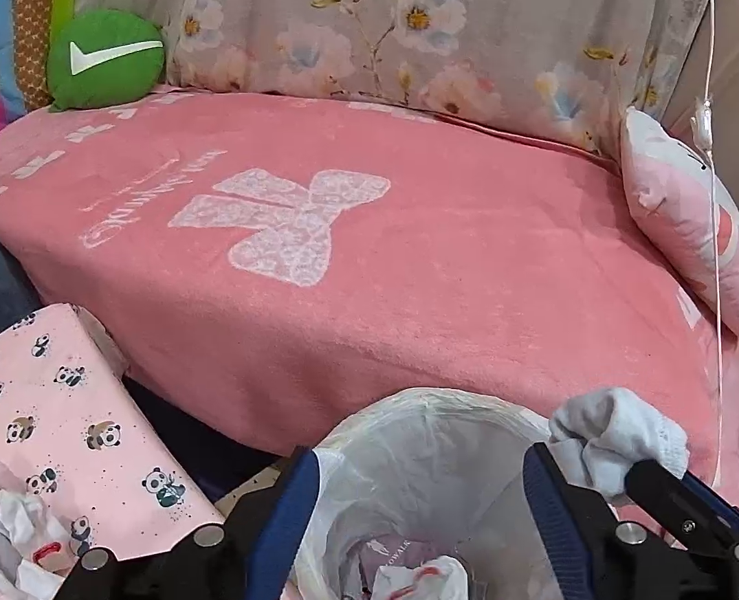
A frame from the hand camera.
**Which object has the greater depth, the bench @ [89, 416] or the point at [576, 275]? Return JSON.**
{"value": "point at [576, 275]"}

**How far is the bin @ [434, 416] from me, looking through this camera in centimetres? Return JSON.**
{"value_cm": 34.9}

**What's the depth to the point at [713, 160] in centimetres? Return JSON.**
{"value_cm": 65.0}

**Which sits in front relative to the camera, the point at [425, 7] or the point at [451, 441]? Return JSON.**
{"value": "point at [451, 441]"}

